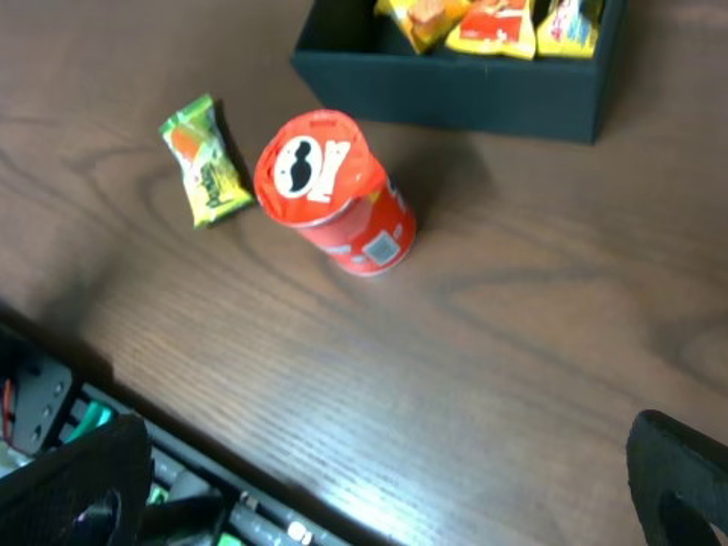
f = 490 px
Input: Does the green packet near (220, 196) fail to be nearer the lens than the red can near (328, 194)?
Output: yes
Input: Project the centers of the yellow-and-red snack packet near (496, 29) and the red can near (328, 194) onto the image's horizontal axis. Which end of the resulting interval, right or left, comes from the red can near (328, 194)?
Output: left
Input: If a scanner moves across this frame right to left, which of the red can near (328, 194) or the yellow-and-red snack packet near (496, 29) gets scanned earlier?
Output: the yellow-and-red snack packet
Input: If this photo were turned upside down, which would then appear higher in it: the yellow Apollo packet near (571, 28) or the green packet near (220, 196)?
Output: the green packet
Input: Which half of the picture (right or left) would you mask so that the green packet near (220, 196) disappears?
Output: left
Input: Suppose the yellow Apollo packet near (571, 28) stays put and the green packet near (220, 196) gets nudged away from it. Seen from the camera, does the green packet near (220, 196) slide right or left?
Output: left
